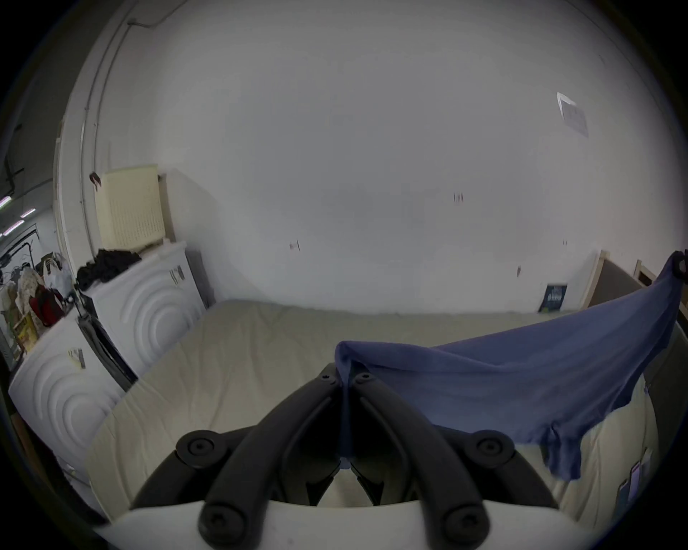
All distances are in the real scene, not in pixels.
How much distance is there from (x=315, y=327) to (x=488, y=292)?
0.750m

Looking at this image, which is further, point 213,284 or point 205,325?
point 213,284

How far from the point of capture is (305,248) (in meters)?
0.842

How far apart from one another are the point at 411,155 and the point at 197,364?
3.350ft

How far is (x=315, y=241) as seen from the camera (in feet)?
2.680

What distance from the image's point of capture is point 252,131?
25.37 inches

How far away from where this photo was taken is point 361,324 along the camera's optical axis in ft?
2.332

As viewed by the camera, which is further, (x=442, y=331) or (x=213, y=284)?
(x=213, y=284)

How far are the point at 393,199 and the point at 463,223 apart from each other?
10.92 inches

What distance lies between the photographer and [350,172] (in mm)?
666

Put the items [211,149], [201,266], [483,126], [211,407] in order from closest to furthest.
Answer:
[211,407] < [483,126] < [211,149] < [201,266]

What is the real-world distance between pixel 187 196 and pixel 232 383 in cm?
98.2

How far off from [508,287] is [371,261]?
641mm

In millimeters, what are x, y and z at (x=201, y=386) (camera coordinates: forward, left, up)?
(455, 431, -336)

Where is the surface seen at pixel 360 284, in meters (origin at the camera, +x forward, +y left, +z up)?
(0.863, -0.070, -0.039)

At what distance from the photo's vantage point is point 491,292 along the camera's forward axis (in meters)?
0.750

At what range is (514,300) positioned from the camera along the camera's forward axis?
73.5cm

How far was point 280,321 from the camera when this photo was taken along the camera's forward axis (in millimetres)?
751

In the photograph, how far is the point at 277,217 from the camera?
80.4 cm

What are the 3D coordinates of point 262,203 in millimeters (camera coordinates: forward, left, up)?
(786, 346, 308)

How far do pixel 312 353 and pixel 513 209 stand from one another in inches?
35.46

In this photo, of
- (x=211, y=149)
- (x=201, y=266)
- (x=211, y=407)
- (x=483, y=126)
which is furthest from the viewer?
(x=201, y=266)

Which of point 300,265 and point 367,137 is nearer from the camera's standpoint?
point 367,137
